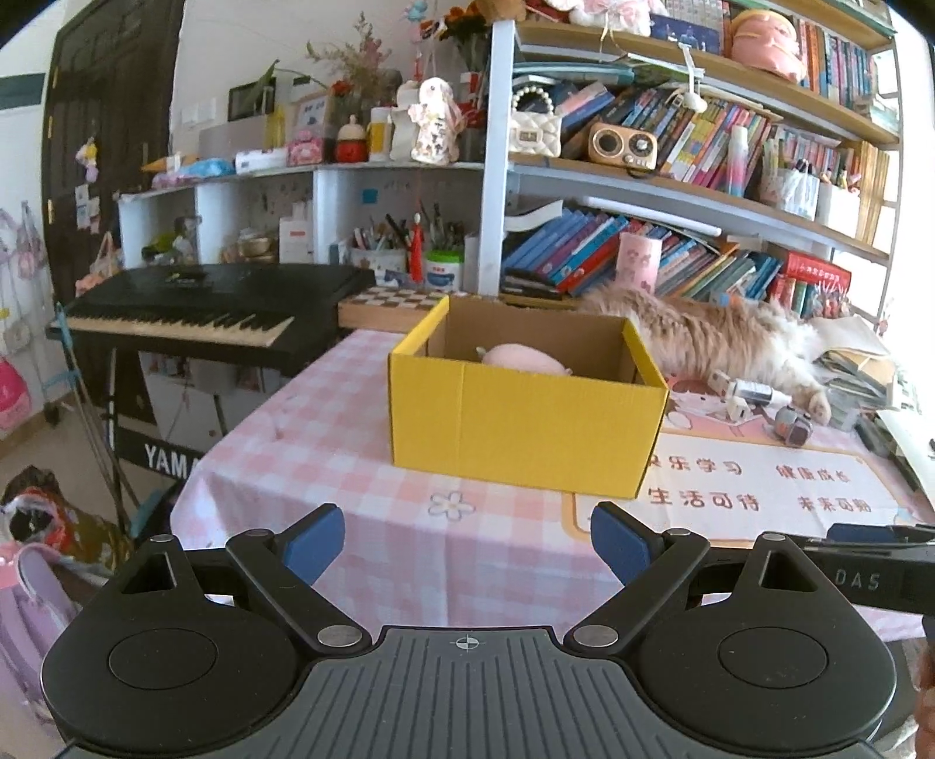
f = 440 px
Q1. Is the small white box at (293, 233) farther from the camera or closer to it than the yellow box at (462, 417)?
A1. farther

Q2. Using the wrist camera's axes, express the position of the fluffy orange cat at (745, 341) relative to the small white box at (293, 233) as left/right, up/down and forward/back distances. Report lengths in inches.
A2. right: 35.2 inches, down: 12.3 inches and back: 13.0 inches

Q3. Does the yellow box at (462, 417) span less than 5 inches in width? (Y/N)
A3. N

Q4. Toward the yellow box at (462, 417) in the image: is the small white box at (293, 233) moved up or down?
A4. down

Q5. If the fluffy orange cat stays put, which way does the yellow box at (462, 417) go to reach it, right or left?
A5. right

